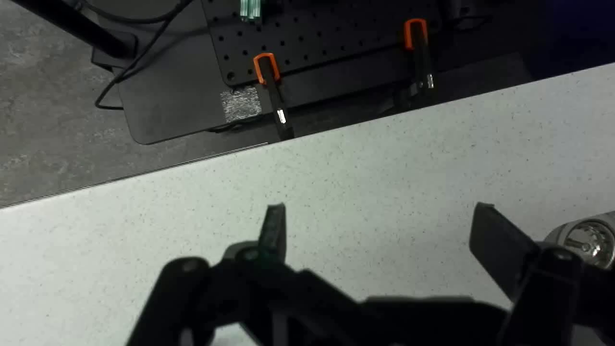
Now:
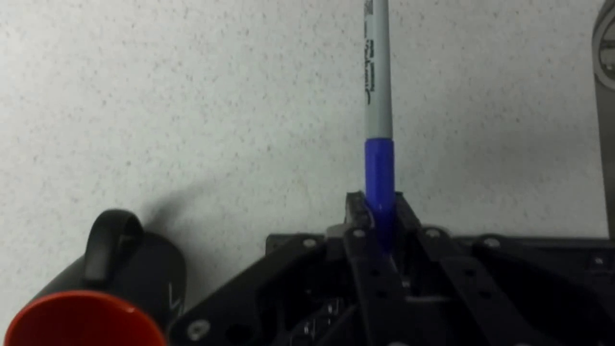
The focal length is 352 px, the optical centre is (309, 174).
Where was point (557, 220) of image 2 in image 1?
out of view
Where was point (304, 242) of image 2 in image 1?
on the gripper
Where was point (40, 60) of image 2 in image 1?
[158, 237]
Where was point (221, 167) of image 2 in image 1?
hidden
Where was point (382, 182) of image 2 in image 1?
moved
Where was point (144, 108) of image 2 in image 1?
hidden
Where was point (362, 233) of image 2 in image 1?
on the gripper
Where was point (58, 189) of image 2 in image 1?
hidden
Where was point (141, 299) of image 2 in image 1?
out of view
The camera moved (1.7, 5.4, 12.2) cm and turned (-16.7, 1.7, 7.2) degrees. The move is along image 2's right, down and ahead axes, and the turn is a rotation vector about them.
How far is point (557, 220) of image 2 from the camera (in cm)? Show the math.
Same point in image 1: out of view, so can't triangulate
Depth ≈ 30.7 cm
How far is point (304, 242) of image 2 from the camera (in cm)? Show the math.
Same point in image 1: it moves with the camera, so can't triangulate
Depth ≈ 12.0 cm
